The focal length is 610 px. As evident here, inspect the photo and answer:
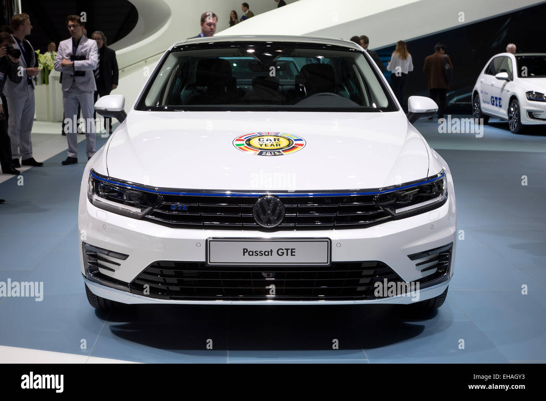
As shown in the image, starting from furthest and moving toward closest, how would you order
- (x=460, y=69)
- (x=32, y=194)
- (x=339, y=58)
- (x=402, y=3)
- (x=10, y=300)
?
(x=460, y=69) > (x=402, y=3) > (x=32, y=194) > (x=339, y=58) > (x=10, y=300)

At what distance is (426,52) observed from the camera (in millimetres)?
15289

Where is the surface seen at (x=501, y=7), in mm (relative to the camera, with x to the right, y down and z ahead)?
(4635, -3920, 12320)

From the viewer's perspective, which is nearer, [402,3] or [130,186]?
[130,186]

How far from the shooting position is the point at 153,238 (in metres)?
2.43

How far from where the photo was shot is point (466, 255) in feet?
13.6

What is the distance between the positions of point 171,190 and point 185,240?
210 millimetres

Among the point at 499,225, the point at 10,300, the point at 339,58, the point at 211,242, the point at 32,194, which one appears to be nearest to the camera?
the point at 211,242

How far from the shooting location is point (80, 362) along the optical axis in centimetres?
258

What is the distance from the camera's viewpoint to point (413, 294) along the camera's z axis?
2.59m

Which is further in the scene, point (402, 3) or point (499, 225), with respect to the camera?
point (402, 3)

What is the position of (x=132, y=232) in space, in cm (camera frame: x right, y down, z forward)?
(-57, 13, 247)

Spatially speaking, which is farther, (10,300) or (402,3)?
(402,3)

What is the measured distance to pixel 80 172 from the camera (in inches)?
281

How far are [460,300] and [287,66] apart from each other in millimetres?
1777

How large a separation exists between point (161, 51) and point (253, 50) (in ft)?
41.3

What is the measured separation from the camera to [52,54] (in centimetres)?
1249

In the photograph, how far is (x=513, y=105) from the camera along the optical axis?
1066cm

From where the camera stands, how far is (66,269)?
12.4ft

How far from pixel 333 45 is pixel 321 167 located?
1.55 m

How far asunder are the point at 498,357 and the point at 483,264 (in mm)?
1363

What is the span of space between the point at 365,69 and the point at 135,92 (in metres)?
11.0

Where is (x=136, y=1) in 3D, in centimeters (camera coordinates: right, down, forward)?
(-358, -523, 1598)
